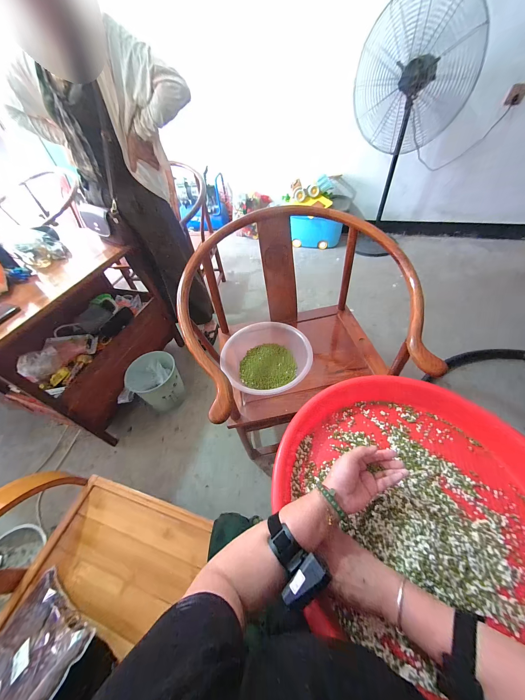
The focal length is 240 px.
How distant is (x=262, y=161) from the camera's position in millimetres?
2107

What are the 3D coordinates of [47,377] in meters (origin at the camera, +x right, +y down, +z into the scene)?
(-0.879, 0.112, 0.979)

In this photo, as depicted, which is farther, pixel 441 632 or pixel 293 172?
pixel 293 172

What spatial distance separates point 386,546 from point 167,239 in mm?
1224

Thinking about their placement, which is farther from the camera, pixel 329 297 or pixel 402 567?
pixel 329 297

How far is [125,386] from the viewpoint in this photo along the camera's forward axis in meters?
1.05

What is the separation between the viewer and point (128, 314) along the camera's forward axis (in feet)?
3.76

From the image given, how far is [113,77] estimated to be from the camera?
0.68m

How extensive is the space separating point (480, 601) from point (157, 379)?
1.18m

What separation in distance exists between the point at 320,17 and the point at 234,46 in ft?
1.91

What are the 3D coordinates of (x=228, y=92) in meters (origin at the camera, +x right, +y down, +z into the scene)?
(-0.257, -1.965, 1.827)

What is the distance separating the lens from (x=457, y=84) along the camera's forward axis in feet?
4.27

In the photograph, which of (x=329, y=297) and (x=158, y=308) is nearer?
(x=158, y=308)

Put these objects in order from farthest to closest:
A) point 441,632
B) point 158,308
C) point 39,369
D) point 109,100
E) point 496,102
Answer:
point 496,102 → point 158,308 → point 39,369 → point 109,100 → point 441,632

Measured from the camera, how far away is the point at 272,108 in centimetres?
188.1

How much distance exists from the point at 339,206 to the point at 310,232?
0.33 meters

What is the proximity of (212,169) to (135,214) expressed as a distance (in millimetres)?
1586

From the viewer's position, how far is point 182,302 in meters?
0.67

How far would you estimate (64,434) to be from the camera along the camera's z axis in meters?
1.18

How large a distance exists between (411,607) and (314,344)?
735 millimetres

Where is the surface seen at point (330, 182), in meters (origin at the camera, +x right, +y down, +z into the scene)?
(0.547, -1.351, 1.934)

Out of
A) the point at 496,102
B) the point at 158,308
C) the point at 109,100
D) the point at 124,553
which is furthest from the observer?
the point at 496,102

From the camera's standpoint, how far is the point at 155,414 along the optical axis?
1.20m
